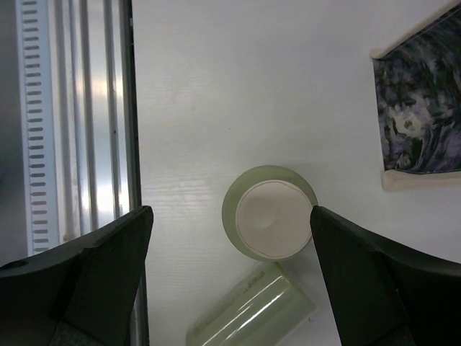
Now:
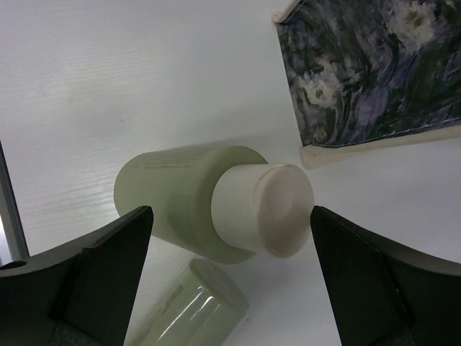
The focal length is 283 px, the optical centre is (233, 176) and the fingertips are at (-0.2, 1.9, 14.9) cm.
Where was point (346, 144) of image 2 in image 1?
[431, 172]
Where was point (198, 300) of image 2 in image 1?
[276, 287]
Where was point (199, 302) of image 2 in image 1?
[276, 290]
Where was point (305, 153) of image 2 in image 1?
[386, 176]
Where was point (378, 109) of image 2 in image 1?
out of view
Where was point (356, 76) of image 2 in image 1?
[449, 112]
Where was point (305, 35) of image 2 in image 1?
[400, 71]
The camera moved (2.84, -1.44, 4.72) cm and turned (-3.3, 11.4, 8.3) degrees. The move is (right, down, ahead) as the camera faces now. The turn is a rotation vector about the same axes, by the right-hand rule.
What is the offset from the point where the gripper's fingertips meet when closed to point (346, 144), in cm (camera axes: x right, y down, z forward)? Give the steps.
Same point in image 1: (431, 172)
Lens distortion: small
With the camera's turn undone = (431, 172) rotated by (3.3, -11.4, -8.3) degrees = (354, 135)
Disparity in y = 135 - 144 = -9 px, too small to triangulate
Estimated depth ≈ 21.8 cm
Right of the camera = (x - centre x) * depth / focal length = (346 - 233) * 21.8 / 283 = 8.7 cm
Down from the camera = (y - centre y) * depth / focal length = (144 - 176) * 21.8 / 283 = -2.5 cm
Offset = (right, down, depth) - fingertips = (8.7, -2.5, 21.8) - (-0.2, 1.9, 14.9) = (8.9, -4.4, 6.9) cm
Between the fingers? no
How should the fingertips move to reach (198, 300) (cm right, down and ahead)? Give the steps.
Same point in image 1: (276, 287)
Lens distortion: small
With the camera's turn undone = (276, 287) rotated by (3.3, -11.4, -8.3) degrees = (233, 264)
Disparity in y = 264 - 300 = -36 px
Pixels from centre = 264 - 176 = 88 px
Depth = (focal length * move down - pixels from centre * move ahead) / disparity = (283 * (-1.44) - 88 * 4.72) / (-36) = (-407.52 - 415.36) / (-36) = -822.88 / (-36) = 22.9 cm
Right of the camera ≈ -2.8 cm
Down from the camera ≈ 10.2 cm
Offset = (right, down, depth) - fingertips = (-2.8, 10.2, 22.9) - (-0.2, 1.9, 14.9) = (-2.6, 8.3, 8.0) cm
Between the fingers? no
